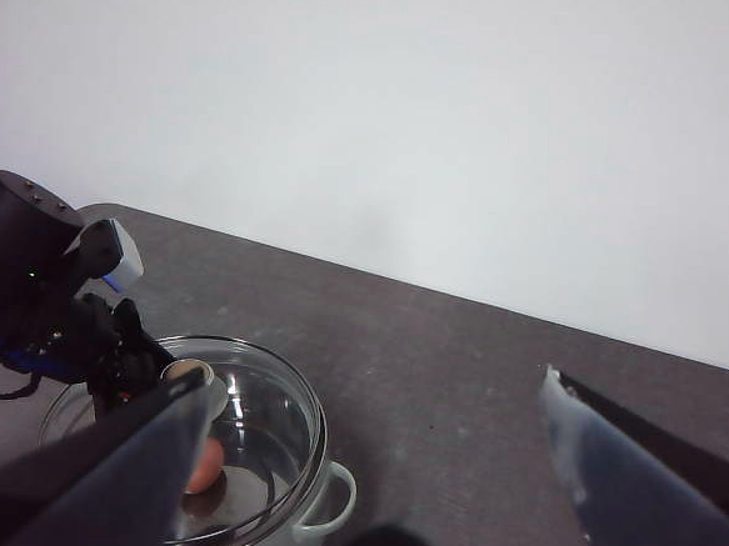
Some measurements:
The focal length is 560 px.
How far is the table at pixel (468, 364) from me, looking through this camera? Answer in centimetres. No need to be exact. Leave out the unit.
81
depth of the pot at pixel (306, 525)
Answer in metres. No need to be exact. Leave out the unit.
0.47
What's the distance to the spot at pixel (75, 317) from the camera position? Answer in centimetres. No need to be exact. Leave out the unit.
41
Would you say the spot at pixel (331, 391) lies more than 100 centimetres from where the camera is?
No.
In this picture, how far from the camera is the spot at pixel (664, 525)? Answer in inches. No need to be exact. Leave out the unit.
3
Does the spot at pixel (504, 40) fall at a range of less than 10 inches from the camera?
No.
